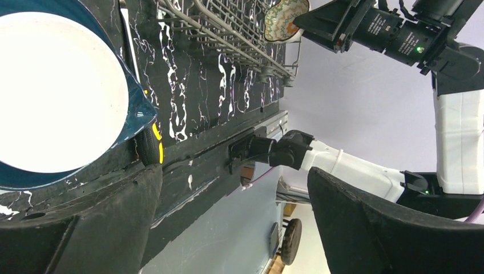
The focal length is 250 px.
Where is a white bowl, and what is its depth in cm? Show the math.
Location: (64, 97)
Opposite edges: (64, 17), (64, 171)
Size in the image = 171 - 17 = 154 px
True size ~ 11.0 cm
Distance from the camera = focal length * true size / size in the image = 250 * 11.0 / 154 = 17.9 cm
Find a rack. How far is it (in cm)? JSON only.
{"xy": [222, 23], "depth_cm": 27.3}
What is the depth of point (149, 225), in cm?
12.9
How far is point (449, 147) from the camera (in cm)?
37.7
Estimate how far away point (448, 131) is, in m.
0.372
